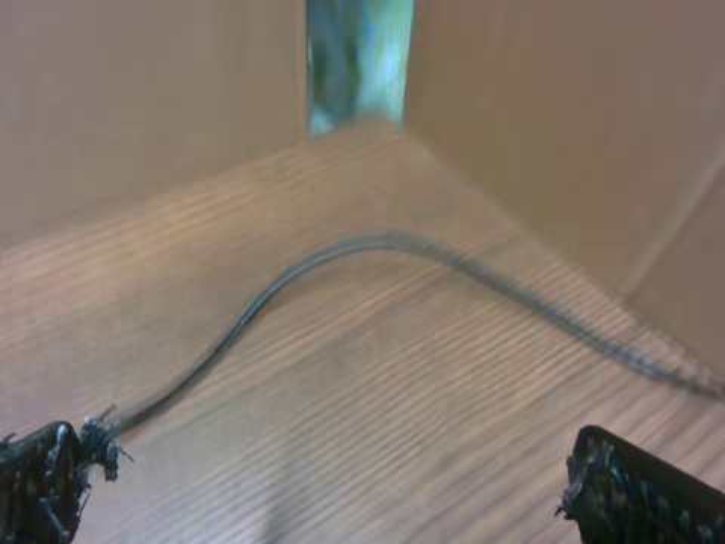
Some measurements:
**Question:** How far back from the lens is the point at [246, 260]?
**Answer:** 294mm

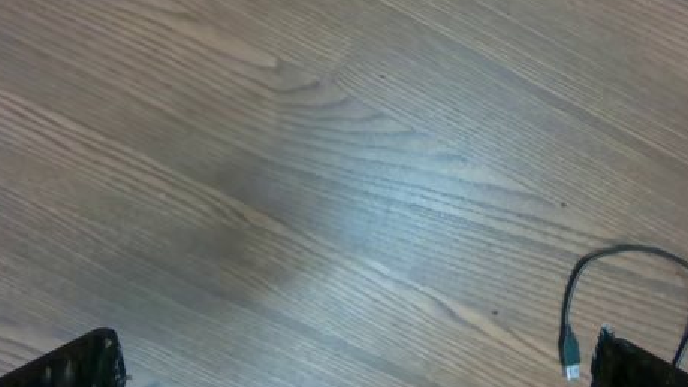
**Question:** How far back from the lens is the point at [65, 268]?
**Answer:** 399mm

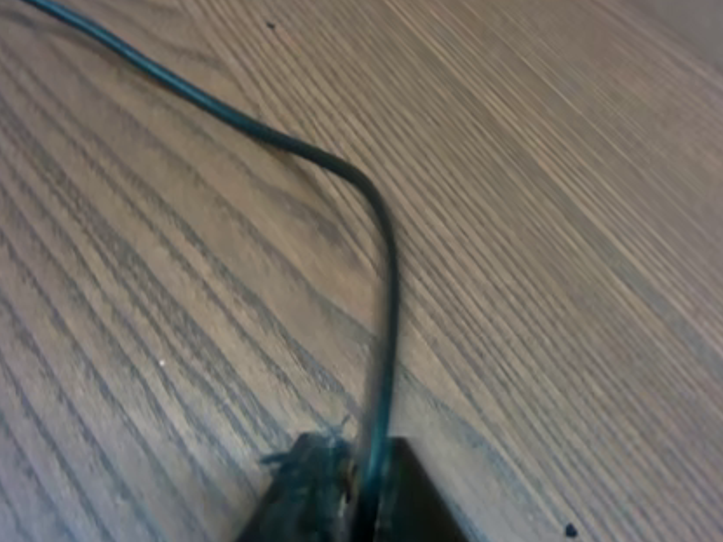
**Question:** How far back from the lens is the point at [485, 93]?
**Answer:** 237mm

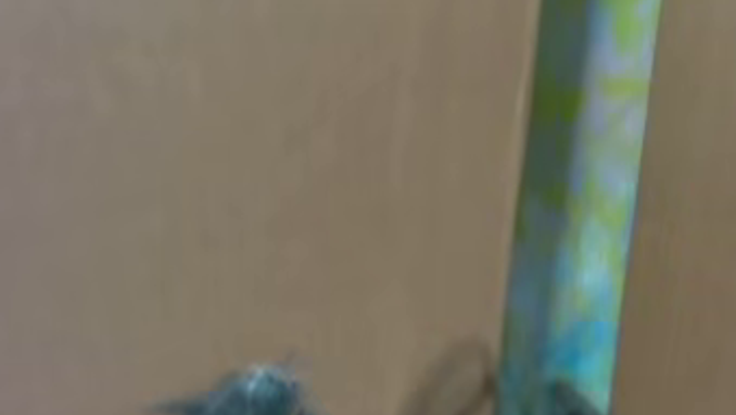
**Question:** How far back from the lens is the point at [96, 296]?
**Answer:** 318mm

